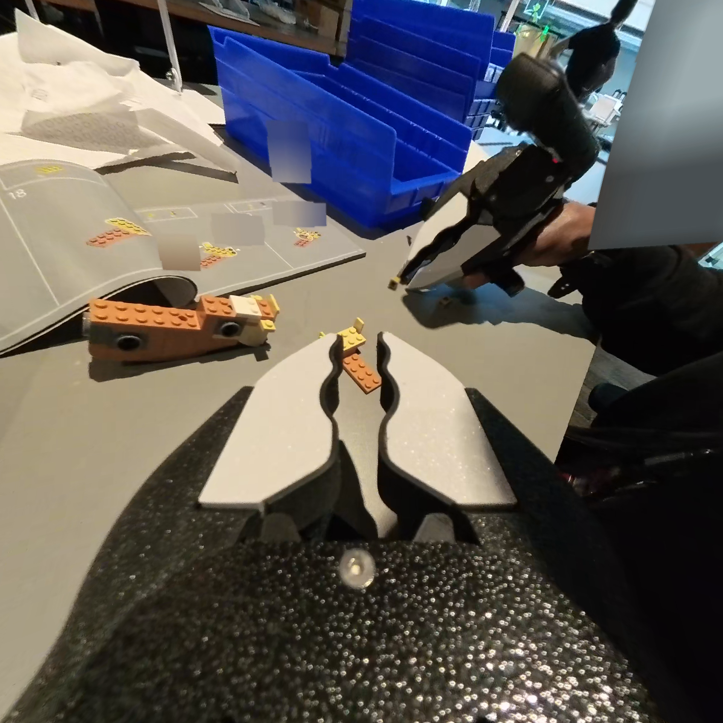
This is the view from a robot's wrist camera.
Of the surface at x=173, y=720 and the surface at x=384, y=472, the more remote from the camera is the surface at x=384, y=472.
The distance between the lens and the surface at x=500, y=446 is 7.5 centimetres.
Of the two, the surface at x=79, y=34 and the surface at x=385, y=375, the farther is the surface at x=79, y=34.
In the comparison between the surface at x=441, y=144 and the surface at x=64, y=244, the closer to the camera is the surface at x=64, y=244.
